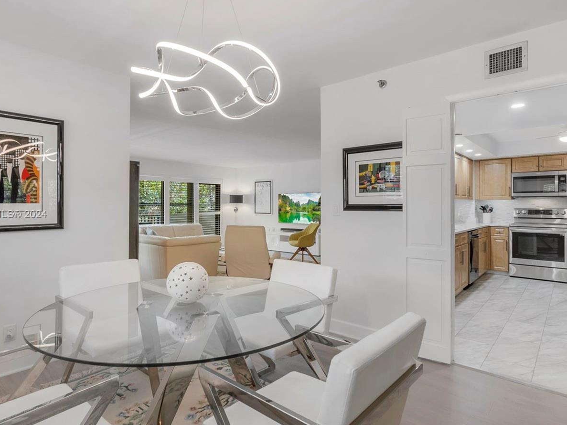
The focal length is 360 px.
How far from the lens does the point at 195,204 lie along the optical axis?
31.8ft

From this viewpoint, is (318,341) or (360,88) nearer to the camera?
(318,341)

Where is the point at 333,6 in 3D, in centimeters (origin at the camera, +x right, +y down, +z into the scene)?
(30, -124, 219)

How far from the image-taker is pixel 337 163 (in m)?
3.60

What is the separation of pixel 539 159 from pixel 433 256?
482 centimetres

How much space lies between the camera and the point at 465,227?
6.17 meters

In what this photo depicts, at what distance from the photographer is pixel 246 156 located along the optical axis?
341 inches

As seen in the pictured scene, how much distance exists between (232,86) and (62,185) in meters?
1.76

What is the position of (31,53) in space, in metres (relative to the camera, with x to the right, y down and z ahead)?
(-1.90, -1.20, 2.69)

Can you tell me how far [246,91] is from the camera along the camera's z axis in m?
1.82

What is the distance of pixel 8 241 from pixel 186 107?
2.43m

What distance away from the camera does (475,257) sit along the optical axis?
5882 millimetres

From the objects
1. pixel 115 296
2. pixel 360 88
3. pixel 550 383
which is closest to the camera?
pixel 115 296

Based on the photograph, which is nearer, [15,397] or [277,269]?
[15,397]

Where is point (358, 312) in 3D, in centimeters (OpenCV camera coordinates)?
(70, 94, 340)

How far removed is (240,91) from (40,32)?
1807 mm

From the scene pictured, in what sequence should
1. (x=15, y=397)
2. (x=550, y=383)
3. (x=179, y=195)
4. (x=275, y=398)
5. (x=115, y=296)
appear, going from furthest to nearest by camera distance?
(x=179, y=195) > (x=550, y=383) > (x=115, y=296) > (x=15, y=397) > (x=275, y=398)

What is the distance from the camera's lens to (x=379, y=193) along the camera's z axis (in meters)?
3.30

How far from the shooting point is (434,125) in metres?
2.94

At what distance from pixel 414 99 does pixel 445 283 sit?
1.54 meters

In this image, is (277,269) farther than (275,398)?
Yes

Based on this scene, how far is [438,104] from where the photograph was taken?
292 centimetres

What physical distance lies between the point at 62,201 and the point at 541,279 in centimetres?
690
